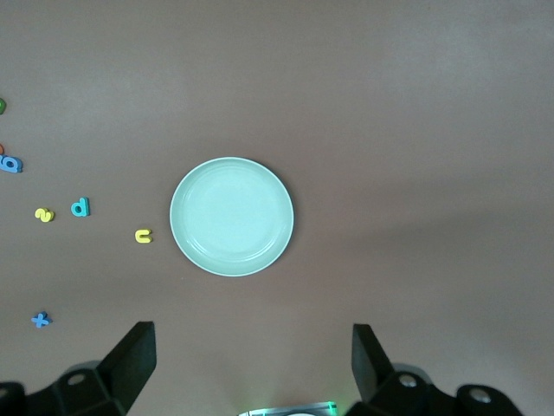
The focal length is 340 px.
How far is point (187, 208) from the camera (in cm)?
55.0
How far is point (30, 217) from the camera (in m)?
0.56
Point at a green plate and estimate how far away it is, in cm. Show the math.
Location: (230, 217)
Endpoints: (169, 217), (293, 217)
Apparent size = 293 - 169 = 124 px
Actual size ≈ 20.0 cm
Distance = focal length * actual size / apparent size = 340 * 20.0 / 124 = 54.8 cm
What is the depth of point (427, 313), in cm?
61.1
